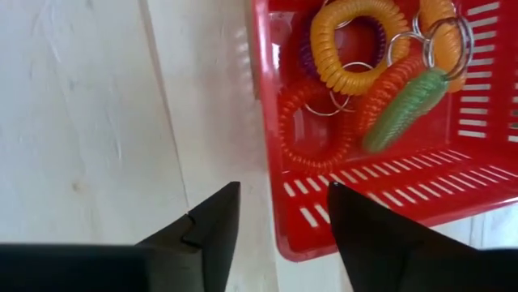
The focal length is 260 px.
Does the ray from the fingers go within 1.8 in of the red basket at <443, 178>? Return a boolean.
false
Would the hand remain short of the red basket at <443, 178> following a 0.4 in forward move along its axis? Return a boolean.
true
